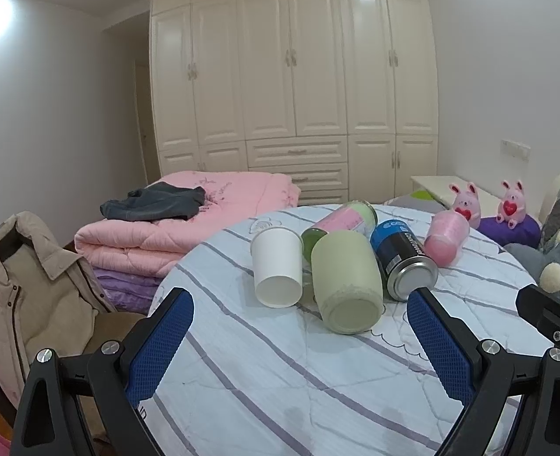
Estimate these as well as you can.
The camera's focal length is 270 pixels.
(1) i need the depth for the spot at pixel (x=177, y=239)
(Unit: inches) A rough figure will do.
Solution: 36
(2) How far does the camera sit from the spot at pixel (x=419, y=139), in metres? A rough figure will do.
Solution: 1.90
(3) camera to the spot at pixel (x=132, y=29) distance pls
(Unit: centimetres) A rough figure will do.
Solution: 231
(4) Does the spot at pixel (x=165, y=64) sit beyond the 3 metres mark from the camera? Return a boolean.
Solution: False
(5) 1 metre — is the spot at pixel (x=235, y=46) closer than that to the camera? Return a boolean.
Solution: False
